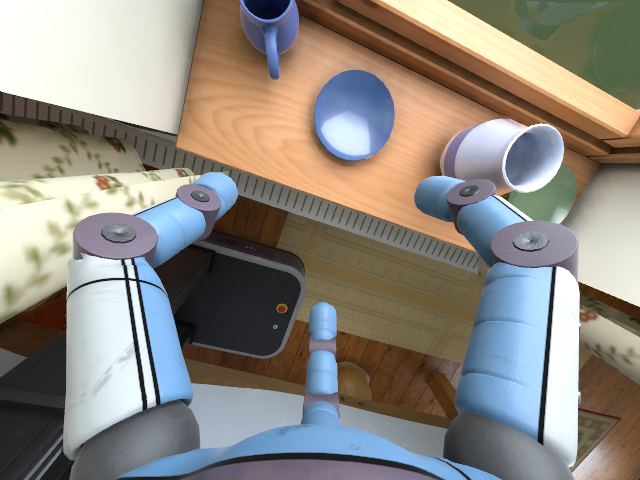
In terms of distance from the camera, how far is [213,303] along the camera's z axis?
3.384 ft

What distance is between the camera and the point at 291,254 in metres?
1.176

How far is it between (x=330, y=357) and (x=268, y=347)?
1097mm

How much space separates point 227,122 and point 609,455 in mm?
3759

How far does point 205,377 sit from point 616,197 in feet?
4.369

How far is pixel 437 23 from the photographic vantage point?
0.311m

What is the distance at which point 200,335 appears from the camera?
1070 millimetres

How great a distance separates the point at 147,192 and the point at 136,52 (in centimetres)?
15.6

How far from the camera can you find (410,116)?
0.411m

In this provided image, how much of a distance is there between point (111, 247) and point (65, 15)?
236 mm

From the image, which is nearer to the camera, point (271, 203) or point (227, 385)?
point (271, 203)

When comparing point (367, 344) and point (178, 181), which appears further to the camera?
point (367, 344)

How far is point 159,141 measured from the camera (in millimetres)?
529

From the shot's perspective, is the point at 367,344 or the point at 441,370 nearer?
the point at 367,344

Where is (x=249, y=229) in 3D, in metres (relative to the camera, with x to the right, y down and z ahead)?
(-0.345, -0.051, 1.206)

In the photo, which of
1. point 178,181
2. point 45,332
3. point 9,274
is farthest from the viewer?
point 45,332

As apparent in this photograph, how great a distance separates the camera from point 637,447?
6.987 ft

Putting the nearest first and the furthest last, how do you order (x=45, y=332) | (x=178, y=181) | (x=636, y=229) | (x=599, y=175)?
(x=178, y=181) → (x=636, y=229) → (x=599, y=175) → (x=45, y=332)

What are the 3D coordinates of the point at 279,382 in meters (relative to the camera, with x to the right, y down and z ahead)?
(-0.188, 0.662, 1.144)

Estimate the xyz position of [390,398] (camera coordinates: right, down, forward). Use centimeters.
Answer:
(47.1, 106.0, 164.6)

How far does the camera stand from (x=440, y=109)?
1.355ft

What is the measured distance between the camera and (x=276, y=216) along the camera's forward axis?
120.1cm

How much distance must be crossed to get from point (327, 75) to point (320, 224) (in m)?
0.869
